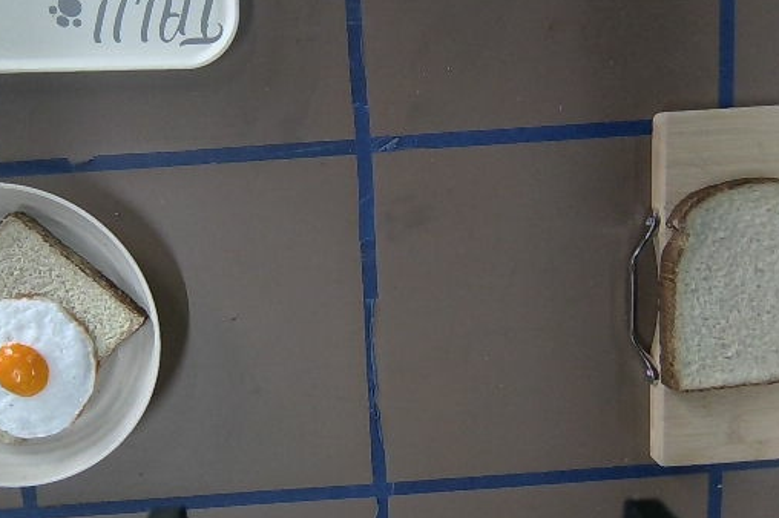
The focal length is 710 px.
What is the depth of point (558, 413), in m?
0.490
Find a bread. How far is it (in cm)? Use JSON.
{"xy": [746, 255], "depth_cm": 45.0}
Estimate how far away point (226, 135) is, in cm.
45.7
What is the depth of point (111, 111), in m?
0.453
